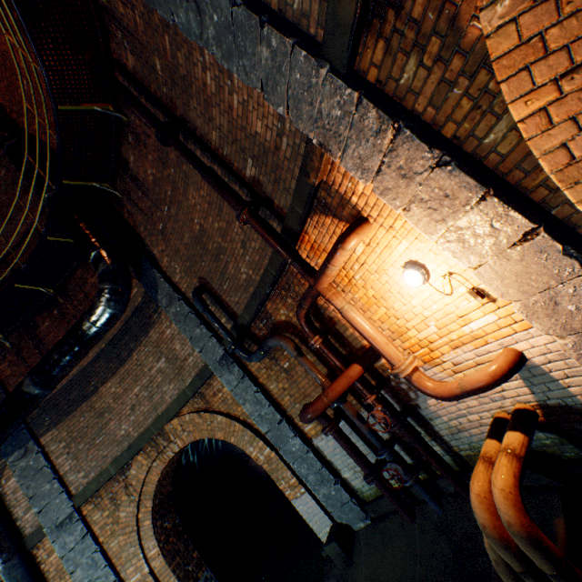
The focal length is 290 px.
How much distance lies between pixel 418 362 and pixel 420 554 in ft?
9.78

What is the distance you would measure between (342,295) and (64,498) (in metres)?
8.26

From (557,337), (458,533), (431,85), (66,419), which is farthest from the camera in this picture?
(66,419)

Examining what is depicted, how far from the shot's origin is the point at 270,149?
147 inches

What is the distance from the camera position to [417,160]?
2188 millimetres

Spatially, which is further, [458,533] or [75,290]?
[75,290]

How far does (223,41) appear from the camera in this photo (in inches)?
116

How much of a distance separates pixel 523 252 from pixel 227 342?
5.42 metres

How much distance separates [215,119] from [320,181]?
6.80 ft

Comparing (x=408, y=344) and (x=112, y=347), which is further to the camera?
(x=112, y=347)

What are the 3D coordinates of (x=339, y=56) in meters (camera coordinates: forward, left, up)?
(2.22, -0.37, 1.79)

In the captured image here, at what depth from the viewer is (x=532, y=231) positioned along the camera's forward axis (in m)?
1.95

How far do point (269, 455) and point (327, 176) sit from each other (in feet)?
18.9

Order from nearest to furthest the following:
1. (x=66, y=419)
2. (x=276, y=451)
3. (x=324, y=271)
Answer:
(x=324, y=271) → (x=276, y=451) → (x=66, y=419)

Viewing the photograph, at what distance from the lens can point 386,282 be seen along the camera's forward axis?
357 cm

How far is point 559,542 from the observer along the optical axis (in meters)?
2.97

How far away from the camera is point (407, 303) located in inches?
138

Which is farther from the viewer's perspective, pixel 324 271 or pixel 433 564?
pixel 433 564

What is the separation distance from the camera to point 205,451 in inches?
430

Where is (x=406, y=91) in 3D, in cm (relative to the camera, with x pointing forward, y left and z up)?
(212, -84, 145)

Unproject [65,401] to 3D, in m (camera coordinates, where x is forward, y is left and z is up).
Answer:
(7.74, 5.99, -2.94)

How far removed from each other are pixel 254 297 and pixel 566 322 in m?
4.34

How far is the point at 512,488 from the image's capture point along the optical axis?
2.50 meters
